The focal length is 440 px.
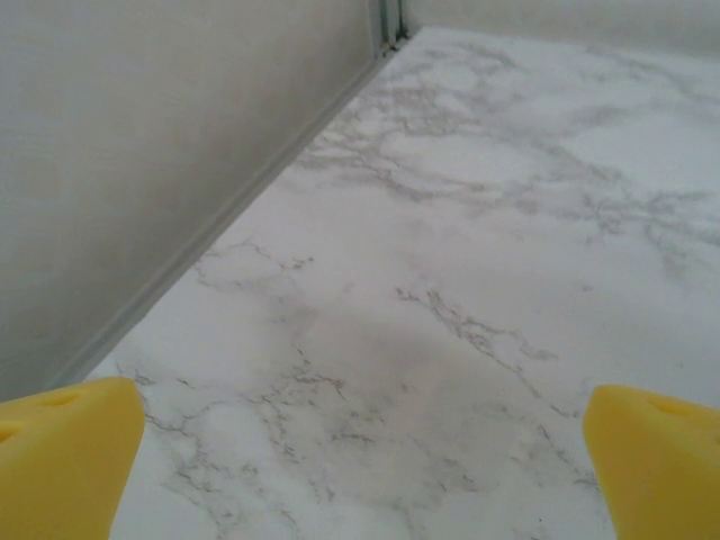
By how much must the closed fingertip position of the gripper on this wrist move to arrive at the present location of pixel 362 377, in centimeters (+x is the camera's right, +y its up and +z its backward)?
(0.2, -3.0, -14.7)

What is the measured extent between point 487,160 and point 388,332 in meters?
0.165

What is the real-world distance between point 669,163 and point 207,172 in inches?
14.03

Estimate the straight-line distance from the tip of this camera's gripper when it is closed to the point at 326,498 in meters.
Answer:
0.138

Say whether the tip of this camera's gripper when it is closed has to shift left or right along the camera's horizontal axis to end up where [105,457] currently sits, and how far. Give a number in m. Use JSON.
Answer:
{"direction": "left", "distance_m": 0.050}

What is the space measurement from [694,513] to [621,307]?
0.206 m

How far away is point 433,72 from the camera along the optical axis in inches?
16.65

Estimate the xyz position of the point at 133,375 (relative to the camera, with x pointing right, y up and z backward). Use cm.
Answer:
(-13.6, -6.4, -26.4)

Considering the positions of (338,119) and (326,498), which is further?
(338,119)

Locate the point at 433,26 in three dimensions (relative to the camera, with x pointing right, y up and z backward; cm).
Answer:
(8.9, 28.3, -50.8)

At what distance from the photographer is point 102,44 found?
10.64 inches

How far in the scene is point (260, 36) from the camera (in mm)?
376

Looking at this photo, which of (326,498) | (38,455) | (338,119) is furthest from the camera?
(338,119)

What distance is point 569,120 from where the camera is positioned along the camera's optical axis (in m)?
0.350

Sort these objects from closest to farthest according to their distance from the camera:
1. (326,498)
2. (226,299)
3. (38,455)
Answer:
(38,455)
(326,498)
(226,299)

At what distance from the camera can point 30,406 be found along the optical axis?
0.251ft

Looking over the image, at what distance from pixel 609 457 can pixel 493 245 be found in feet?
0.685

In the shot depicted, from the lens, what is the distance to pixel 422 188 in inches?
12.87

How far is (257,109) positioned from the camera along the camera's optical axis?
40.0 centimetres

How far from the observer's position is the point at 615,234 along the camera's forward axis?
10.87 inches

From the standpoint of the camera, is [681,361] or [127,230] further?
[127,230]

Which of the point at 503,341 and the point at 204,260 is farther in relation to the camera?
the point at 204,260

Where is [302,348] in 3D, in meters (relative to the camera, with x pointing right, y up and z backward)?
(-0.033, -0.047, -0.259)

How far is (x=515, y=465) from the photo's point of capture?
0.204 metres

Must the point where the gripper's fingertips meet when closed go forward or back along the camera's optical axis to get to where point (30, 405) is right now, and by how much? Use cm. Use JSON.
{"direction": "back", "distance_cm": 1.8}

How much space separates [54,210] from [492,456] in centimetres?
29.8

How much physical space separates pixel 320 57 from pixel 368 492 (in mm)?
409
